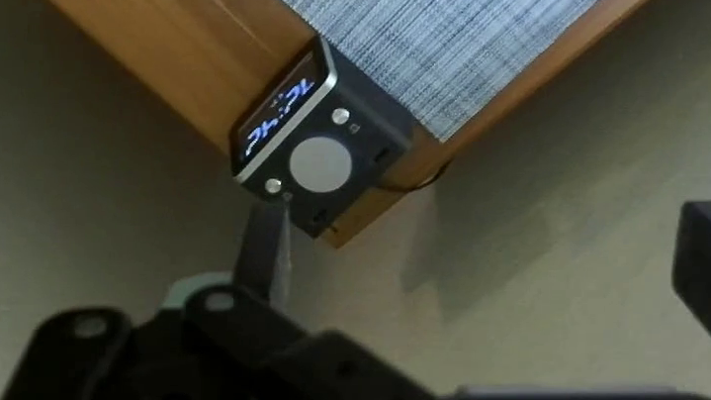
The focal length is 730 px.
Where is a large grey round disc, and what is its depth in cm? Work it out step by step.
Location: (319, 164)
Endpoints: (289, 164), (352, 164)
Span in the image = 352 - 289 = 63 px
Actual span ≈ 4.0 cm
Depth = focal length · actual span / span in the image = 730 · 4.0 / 63 = 46.3 cm
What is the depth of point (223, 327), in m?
0.109
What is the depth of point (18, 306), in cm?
61.1
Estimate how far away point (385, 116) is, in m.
0.452
